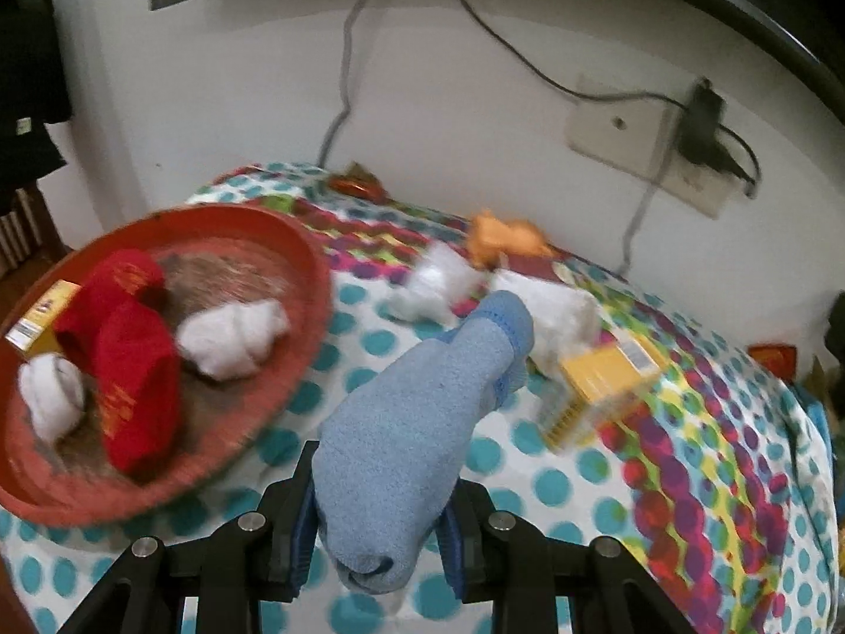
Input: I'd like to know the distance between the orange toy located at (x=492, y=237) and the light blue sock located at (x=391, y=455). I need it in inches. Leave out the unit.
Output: 10.2
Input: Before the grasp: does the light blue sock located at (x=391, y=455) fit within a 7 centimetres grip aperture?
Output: yes
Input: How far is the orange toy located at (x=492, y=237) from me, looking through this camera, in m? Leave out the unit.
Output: 0.286
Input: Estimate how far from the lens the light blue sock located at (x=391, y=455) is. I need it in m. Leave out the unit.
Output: 0.082
